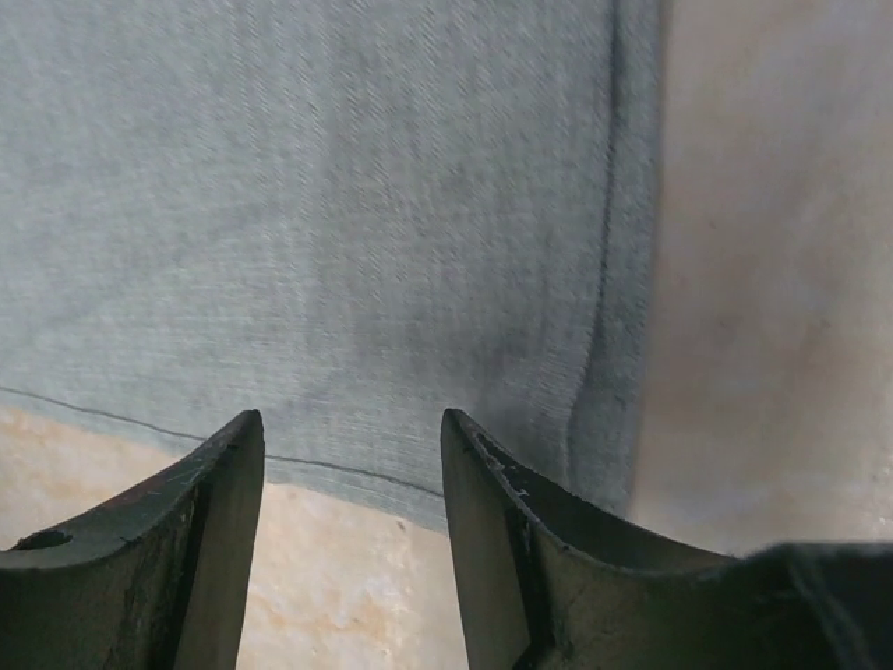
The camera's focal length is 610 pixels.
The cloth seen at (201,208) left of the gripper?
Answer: Yes.
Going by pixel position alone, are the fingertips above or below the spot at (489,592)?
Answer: Above.
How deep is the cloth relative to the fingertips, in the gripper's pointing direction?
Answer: 3.0 inches.
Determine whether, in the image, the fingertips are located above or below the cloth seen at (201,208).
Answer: Below.
